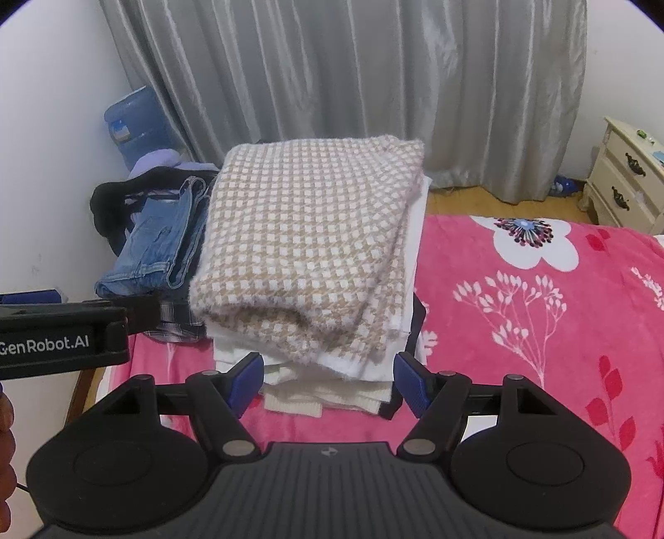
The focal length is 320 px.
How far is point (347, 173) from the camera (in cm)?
34.5
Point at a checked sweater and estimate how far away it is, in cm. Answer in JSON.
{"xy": [307, 257], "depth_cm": 27.3}
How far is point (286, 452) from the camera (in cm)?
5.3
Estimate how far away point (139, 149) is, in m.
1.036
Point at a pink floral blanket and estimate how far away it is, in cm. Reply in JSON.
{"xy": [519, 324], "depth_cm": 44.4}
